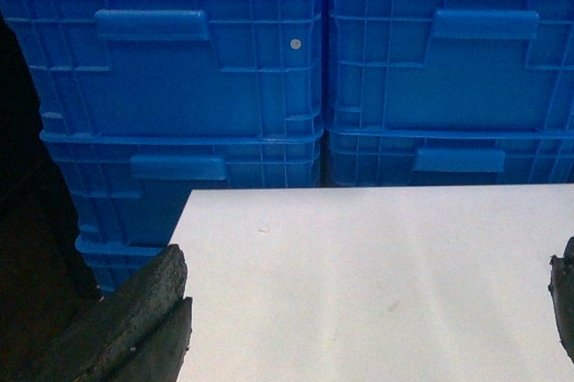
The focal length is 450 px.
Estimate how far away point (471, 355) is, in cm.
32.4
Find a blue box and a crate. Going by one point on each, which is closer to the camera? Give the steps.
Blue box: at (437, 158), depth ≈ 51.7 cm
Crate: at (167, 42), depth ≈ 43.1 cm
Depths: 43.1 < 51.7
Answer: crate
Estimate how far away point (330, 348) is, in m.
0.330
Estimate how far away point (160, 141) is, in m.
0.484
